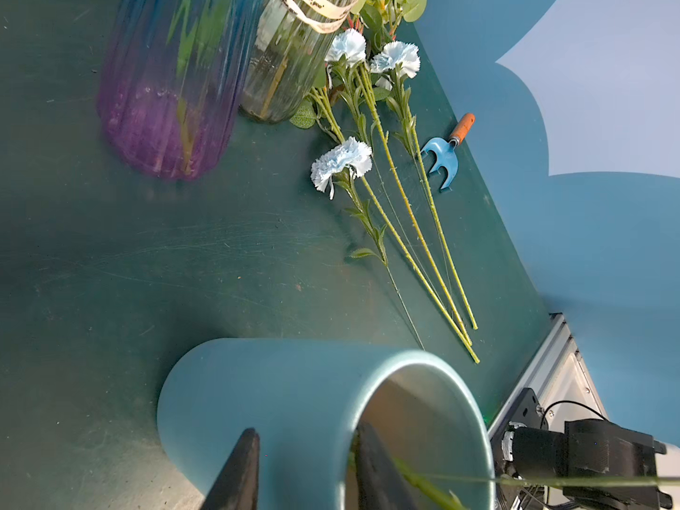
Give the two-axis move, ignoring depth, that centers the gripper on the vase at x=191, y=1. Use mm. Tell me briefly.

59mm to the left and 120mm up, then it's aligned.

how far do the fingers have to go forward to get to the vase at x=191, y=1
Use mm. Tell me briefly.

Something like 134mm.

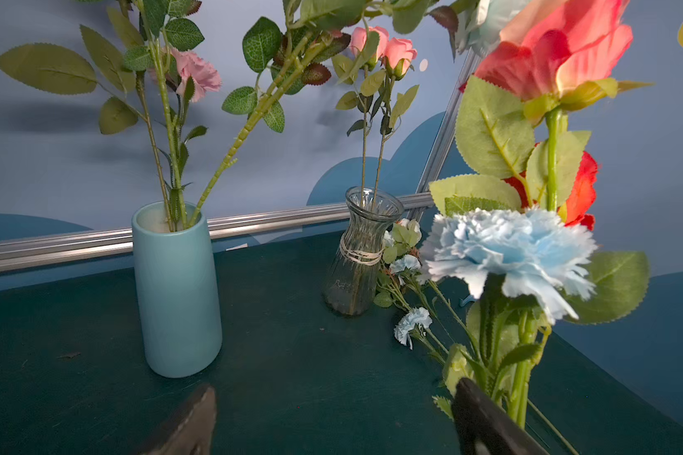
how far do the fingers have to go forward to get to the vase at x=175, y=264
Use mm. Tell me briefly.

Something like 178mm.

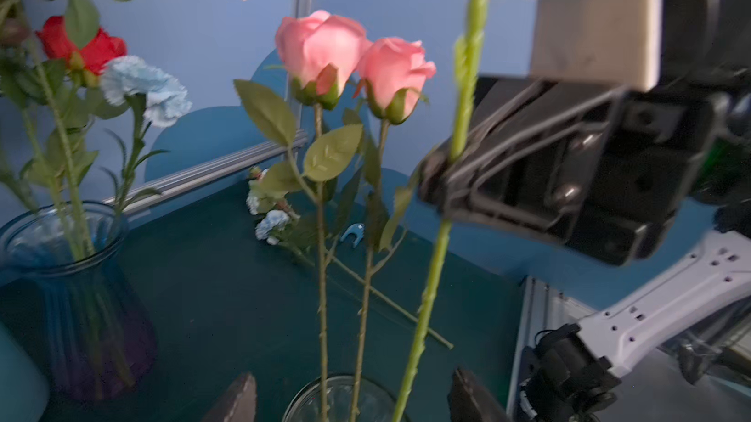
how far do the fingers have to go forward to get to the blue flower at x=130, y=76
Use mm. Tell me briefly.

Something like 227mm.

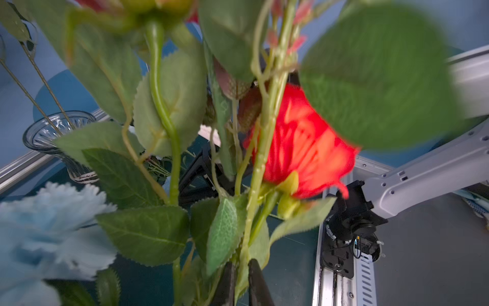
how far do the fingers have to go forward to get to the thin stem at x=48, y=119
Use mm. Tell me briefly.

Something like 216mm.

